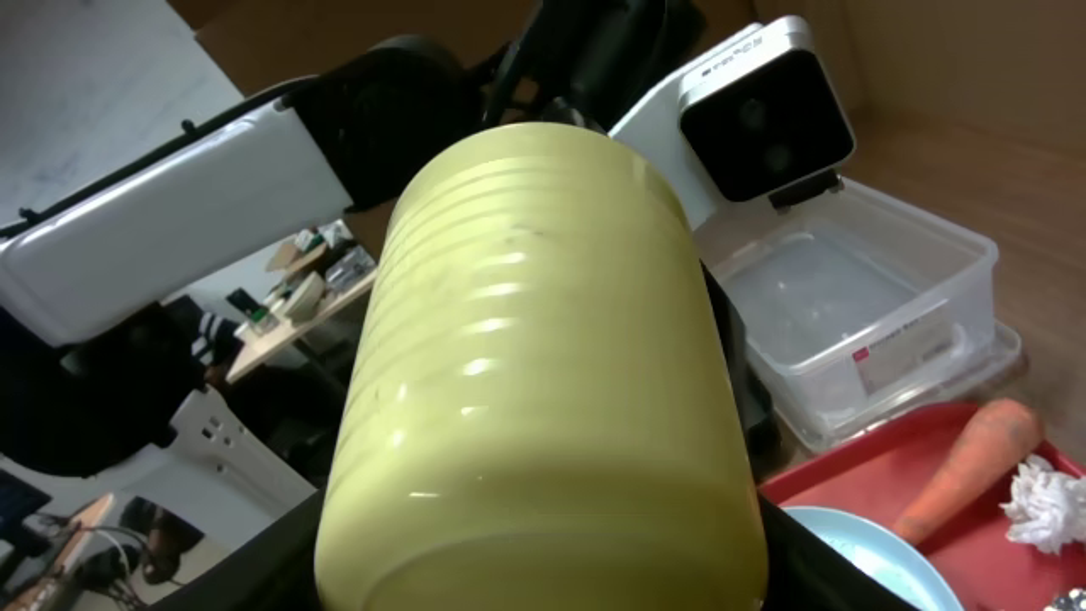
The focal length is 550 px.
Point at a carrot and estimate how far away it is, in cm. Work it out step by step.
Location: (1002, 435)
Opposite edges: (900, 535), (1028, 408)
Size in pixels = sqrt((1028 - 900)^2 + (535 - 408)^2) = 180 px
True size: about 11.9 cm
Depth = focal length * true size / size in pixels = 550 * 11.9 / 180 = 36.4 cm
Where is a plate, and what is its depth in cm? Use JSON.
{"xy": [876, 550], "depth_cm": 37.9}
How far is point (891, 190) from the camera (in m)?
0.667
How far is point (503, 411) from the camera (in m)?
0.064
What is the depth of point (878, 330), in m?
0.409
